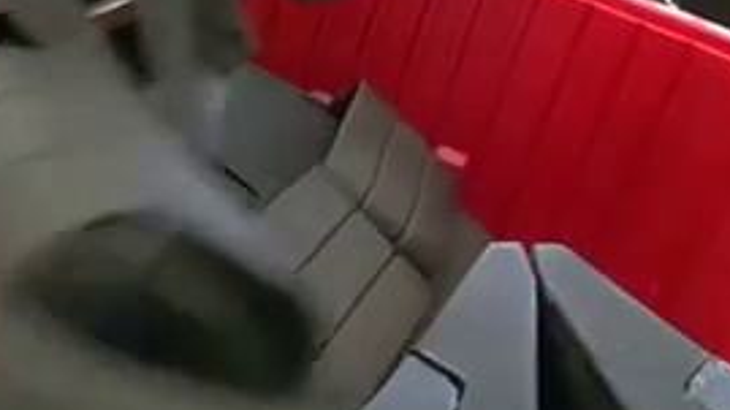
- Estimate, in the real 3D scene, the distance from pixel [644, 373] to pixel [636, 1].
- 46.6 centimetres.
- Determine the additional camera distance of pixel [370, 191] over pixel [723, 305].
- 7.2 centimetres.
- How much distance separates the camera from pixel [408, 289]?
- 39.7 centimetres.
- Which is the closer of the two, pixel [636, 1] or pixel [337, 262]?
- Pixel [337, 262].
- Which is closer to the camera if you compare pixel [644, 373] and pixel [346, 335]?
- Pixel [644, 373].
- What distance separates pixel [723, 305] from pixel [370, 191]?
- 16.5 centimetres.
